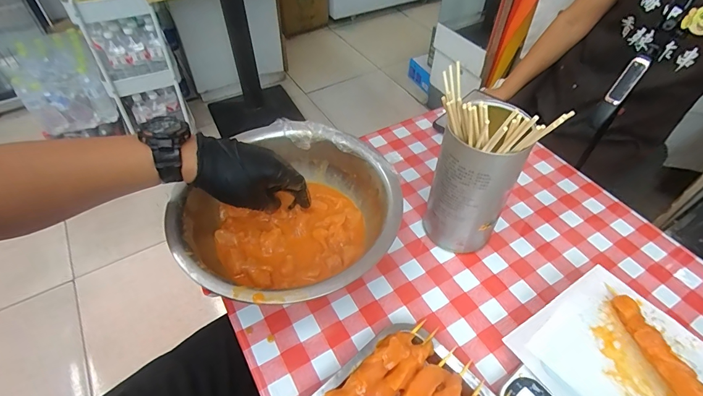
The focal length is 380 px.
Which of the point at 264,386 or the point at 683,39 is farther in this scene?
the point at 683,39

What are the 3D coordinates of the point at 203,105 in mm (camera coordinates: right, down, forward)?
(-822, -513, 2102)

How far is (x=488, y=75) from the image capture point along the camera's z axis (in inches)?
56.38

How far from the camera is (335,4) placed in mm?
2305

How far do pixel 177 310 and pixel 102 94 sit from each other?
3.697 ft

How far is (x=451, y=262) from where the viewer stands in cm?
50.7

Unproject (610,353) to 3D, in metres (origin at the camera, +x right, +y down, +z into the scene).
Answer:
(0.270, 0.162, 0.395)

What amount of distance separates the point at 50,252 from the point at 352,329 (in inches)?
59.63

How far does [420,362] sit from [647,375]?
0.738 ft

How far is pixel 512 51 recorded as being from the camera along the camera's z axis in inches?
53.37

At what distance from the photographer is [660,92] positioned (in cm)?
84.6

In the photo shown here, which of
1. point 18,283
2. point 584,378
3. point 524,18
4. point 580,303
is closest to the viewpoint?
point 584,378

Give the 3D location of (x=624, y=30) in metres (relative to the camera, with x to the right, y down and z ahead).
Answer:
(0.612, -0.375, 0.850)

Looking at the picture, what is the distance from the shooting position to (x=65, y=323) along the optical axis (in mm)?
1343

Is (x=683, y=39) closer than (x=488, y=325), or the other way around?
(x=488, y=325)

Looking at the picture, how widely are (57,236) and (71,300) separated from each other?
249 millimetres

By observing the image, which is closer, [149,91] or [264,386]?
[264,386]

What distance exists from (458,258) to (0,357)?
160.1 cm

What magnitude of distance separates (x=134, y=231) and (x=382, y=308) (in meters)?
1.33

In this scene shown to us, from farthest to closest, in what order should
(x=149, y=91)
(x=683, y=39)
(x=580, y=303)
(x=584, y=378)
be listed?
1. (x=149, y=91)
2. (x=683, y=39)
3. (x=580, y=303)
4. (x=584, y=378)

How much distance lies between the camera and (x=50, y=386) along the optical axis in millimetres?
1216

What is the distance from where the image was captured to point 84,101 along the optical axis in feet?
6.04

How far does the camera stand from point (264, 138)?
53.5cm
